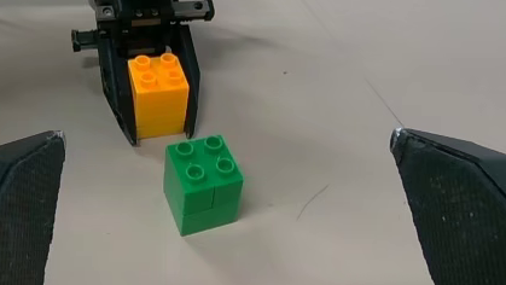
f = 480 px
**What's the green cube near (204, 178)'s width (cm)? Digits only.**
3.9

